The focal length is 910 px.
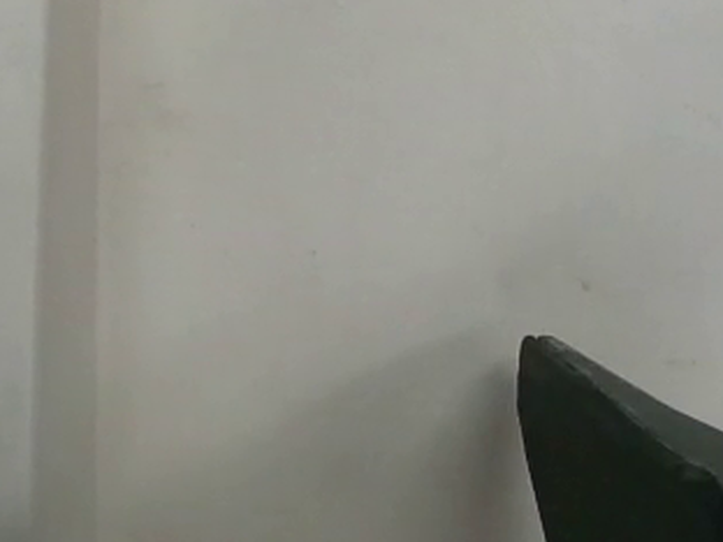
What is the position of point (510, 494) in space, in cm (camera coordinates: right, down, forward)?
(2.3, 3.5, 14.8)

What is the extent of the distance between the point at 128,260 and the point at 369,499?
0.05 metres

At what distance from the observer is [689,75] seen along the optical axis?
0.18 metres

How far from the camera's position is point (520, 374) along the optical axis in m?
0.15

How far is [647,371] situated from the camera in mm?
159

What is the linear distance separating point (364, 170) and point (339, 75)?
0.74 inches

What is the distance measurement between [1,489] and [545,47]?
0.12 m

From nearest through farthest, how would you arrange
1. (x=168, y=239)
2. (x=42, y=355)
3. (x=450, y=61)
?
1. (x=42, y=355)
2. (x=168, y=239)
3. (x=450, y=61)

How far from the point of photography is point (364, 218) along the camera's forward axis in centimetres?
15.5

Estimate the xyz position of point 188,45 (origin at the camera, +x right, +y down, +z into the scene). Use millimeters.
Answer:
(-31, -40, 156)

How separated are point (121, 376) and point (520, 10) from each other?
0.330 ft

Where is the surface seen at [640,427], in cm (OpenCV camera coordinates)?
(3.1, 1.7, 10.4)

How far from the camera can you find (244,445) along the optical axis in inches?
5.53

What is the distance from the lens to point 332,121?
159 millimetres

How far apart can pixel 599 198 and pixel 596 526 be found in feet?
0.23

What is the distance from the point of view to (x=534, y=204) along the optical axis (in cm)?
16.2

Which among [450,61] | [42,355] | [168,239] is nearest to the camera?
[42,355]

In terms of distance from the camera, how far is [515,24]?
0.564 feet

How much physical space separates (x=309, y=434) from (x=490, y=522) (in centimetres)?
3.2

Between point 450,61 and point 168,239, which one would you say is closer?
point 168,239

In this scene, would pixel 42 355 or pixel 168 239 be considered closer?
pixel 42 355

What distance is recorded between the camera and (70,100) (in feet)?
0.47
